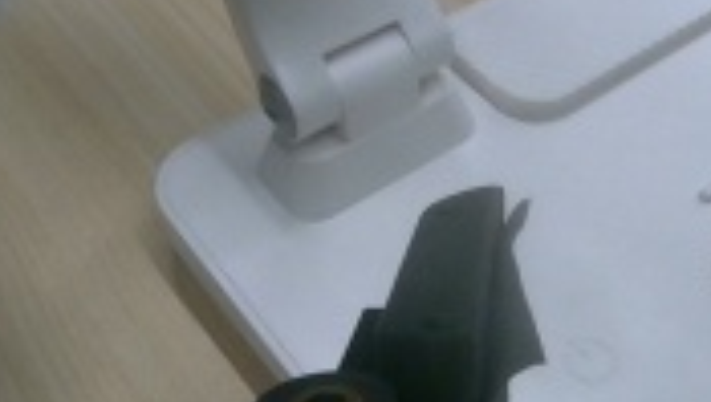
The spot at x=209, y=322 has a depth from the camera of 194 millimeters.
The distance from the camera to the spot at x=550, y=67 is 206 millimeters.
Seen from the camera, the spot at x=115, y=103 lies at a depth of 243 millimeters.
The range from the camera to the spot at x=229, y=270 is 182 millimeters.
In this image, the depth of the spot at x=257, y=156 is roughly 200 millimeters.
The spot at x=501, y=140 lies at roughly 199 millimeters from the camera.
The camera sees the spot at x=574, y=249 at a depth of 178 millimeters.
